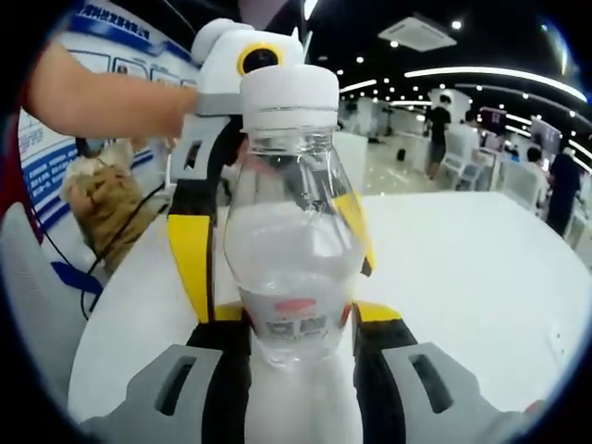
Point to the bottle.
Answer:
[289, 269]

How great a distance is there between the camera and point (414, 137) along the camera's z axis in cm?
359.8

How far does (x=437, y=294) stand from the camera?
17.1 centimetres

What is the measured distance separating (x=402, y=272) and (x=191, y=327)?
24.1cm

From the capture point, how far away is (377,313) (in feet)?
0.29

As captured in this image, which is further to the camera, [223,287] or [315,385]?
[223,287]

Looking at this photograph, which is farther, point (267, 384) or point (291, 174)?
point (267, 384)

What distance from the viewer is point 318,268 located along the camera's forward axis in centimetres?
6.4

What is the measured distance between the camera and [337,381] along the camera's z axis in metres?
0.11

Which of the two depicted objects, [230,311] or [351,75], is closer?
[230,311]

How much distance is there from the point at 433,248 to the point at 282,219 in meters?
0.28

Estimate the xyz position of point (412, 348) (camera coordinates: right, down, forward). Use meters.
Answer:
(0.044, 0.051, 0.055)

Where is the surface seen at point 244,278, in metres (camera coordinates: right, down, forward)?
(-0.020, 0.022, 0.068)

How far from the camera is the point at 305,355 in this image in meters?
0.08

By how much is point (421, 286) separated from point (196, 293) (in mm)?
221

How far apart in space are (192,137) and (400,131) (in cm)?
511.9

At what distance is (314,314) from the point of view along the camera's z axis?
0.07 m

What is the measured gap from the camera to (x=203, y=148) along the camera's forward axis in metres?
0.10
